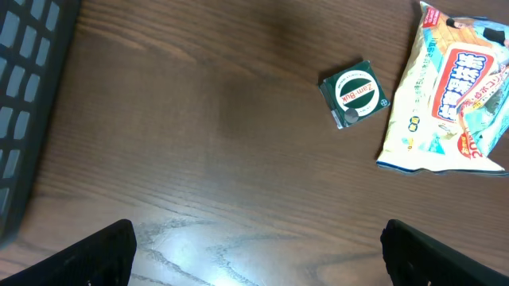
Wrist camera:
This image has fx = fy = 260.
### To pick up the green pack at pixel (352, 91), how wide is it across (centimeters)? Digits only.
6.5

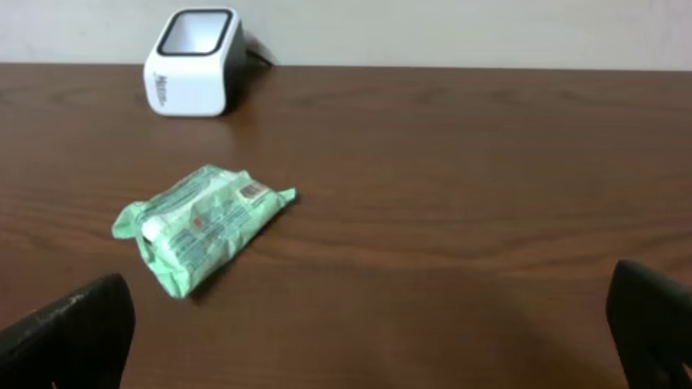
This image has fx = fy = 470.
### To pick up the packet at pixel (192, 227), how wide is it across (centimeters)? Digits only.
6.4

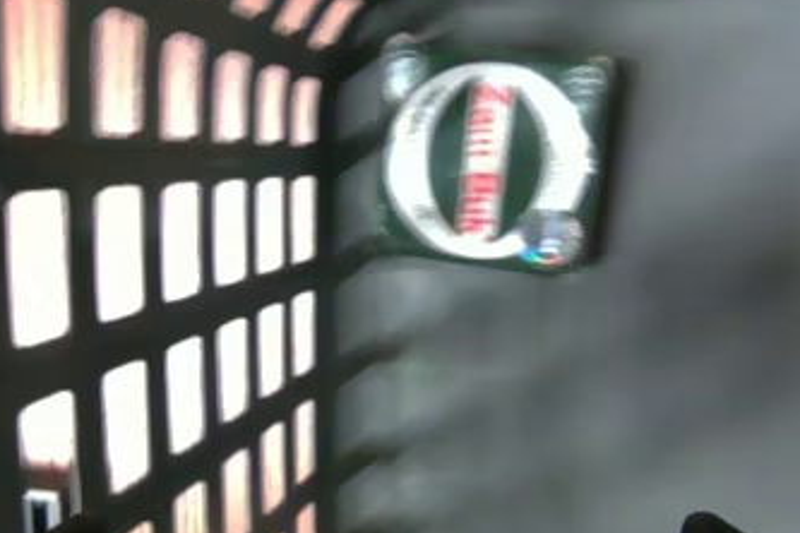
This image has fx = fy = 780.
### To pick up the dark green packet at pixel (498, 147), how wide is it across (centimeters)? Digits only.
6.2

